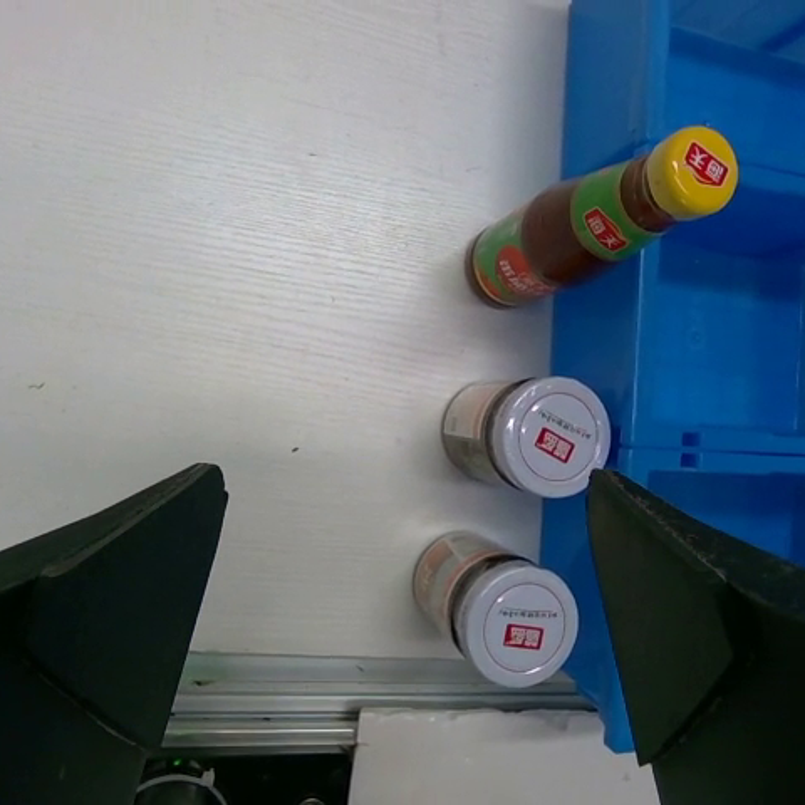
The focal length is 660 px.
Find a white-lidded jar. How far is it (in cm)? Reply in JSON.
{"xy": [532, 435], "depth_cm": 32.6}
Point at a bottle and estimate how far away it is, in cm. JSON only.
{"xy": [584, 225], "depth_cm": 29.2}
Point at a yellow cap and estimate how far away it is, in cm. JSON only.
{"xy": [693, 171], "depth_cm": 24.0}
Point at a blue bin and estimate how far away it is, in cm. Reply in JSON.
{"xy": [727, 344], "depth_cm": 47.2}
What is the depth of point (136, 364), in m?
0.36
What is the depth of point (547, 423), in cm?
32.8
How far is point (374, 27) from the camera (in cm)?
39.7
